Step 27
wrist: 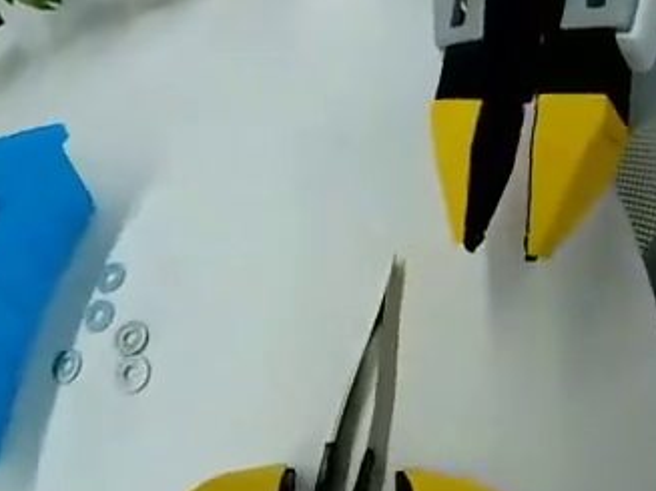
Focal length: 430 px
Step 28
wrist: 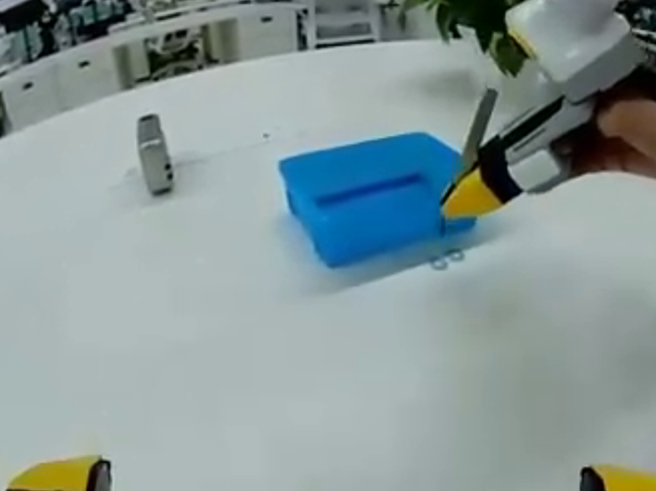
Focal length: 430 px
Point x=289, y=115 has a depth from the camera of 0.646 m.
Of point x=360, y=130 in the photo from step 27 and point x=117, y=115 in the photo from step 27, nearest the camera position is point x=360, y=130 in the photo from step 27.
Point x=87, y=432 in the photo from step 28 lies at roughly 0.229 m from the camera.
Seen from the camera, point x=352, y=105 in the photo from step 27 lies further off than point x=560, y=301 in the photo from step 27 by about 0.091 m.
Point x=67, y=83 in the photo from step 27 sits 0.333 m from the camera.
